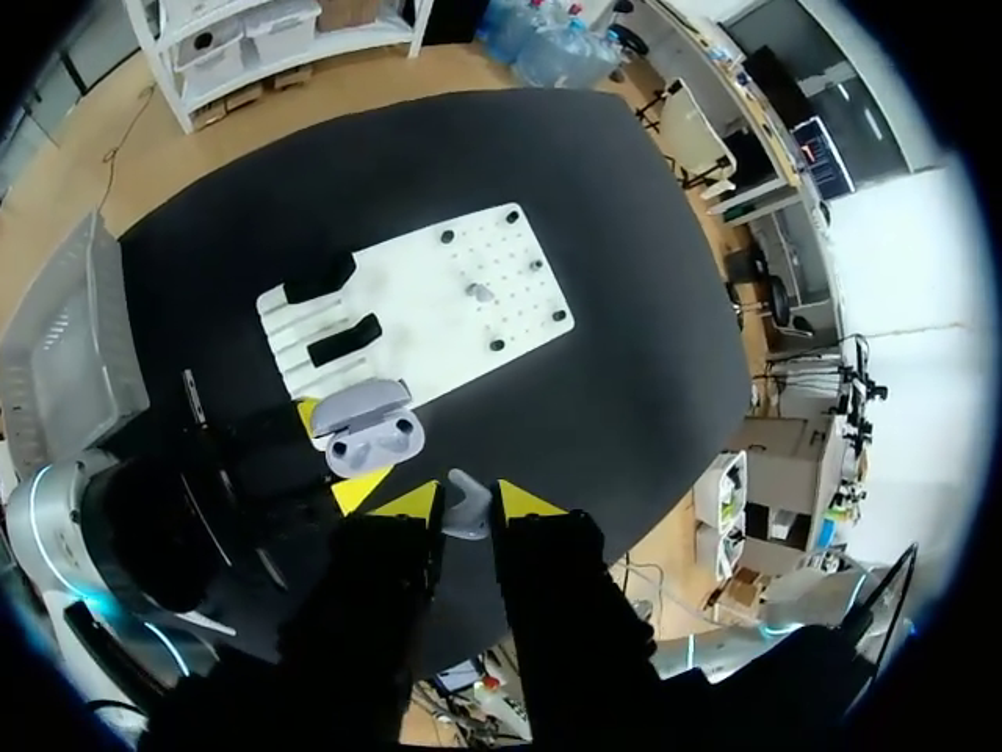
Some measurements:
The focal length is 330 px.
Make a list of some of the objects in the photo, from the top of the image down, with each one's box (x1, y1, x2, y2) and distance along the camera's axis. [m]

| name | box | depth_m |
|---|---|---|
| beige chair | [658, 78, 736, 199] | 0.934 |
| white plastic board | [257, 204, 575, 407] | 0.317 |
| white storage box | [694, 451, 747, 533] | 1.178 |
| white storage box | [695, 512, 745, 583] | 1.158 |

